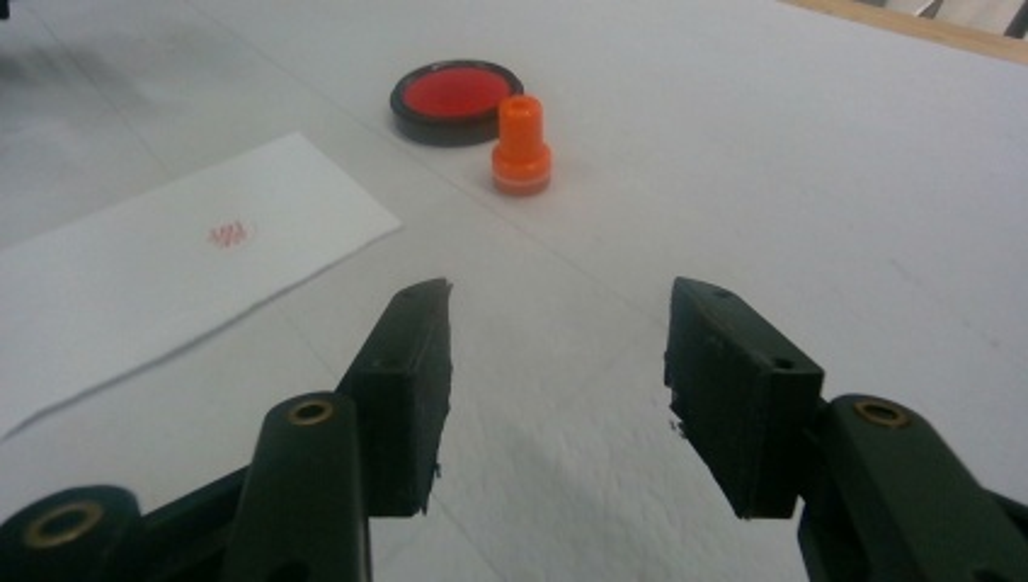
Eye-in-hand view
camera frame is x right, y down, z forward. where is the stamp, in m?
(0.004, -0.059, 0.217)
